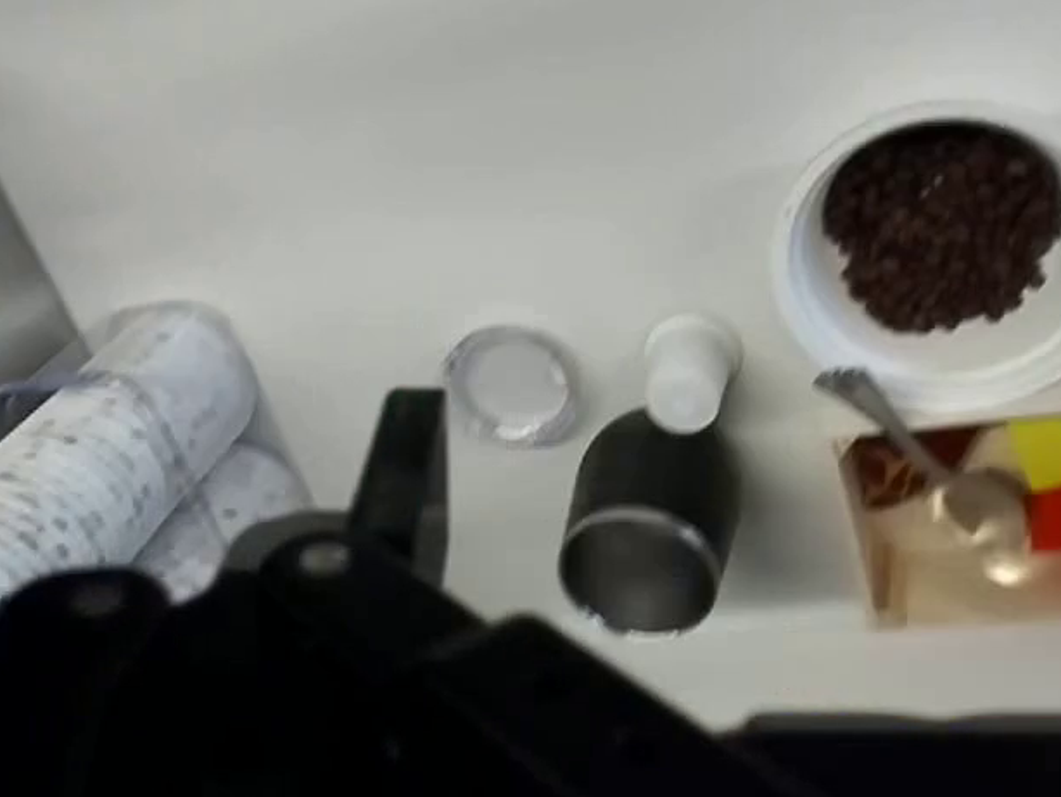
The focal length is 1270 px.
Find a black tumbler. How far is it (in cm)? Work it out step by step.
Position in the image: (652, 517)
Edge pixels: (627, 632), (671, 434)
Apparent span = sqrt((671 - 627)^2 + (632 - 434)^2) = 203 px
Real span: about 9.8 cm
Depth = focal length * real span / apparent span = 1270 * 9.8 / 203 = 61.3 cm
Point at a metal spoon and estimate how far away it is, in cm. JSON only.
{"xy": [975, 497], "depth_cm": 59.0}
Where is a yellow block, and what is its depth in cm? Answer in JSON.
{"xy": [1044, 439], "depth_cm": 57.7}
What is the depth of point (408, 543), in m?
0.126
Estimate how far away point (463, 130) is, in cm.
62.2
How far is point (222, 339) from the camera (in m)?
0.709
